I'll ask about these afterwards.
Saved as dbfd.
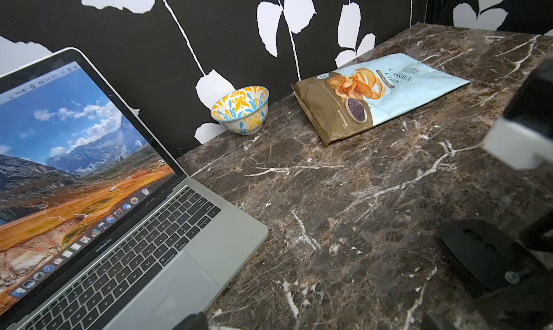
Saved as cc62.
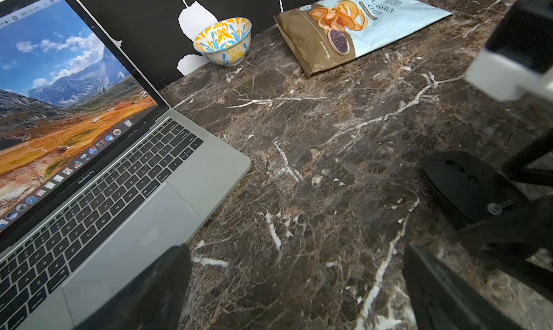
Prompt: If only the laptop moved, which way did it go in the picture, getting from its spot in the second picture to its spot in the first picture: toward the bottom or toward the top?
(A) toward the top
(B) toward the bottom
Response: B

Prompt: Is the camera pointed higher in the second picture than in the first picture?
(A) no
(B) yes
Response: A

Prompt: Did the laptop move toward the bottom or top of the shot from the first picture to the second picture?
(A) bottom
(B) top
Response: B

